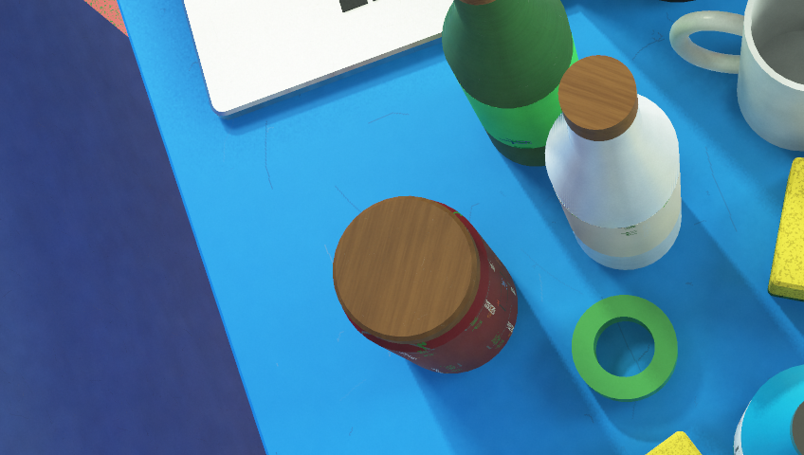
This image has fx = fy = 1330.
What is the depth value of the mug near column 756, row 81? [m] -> 0.652 m.
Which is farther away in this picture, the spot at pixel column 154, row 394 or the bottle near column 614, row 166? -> The spot at pixel column 154, row 394.
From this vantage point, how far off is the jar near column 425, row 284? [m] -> 0.611 m.
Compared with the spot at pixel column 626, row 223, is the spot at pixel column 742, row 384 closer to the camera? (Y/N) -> N.
